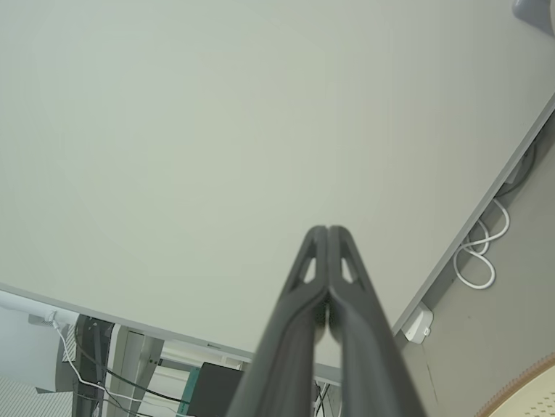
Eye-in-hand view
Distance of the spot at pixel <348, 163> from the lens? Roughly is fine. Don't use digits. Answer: Sixty-nine centimetres
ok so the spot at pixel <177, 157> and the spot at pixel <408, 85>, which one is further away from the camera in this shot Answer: The spot at pixel <177, 157>
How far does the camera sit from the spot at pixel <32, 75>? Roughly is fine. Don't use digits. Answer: Sixty-seven centimetres
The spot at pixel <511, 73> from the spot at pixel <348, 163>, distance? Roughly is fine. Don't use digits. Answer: Thirty-three centimetres
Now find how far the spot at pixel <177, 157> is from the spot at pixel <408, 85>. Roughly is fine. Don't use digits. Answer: Forty-five centimetres
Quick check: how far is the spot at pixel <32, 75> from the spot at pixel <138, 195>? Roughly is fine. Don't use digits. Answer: Twenty-seven centimetres
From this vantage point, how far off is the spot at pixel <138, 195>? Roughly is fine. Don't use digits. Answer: Seventy-seven centimetres
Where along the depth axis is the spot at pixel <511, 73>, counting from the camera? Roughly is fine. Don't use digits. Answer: Fifty-eight centimetres
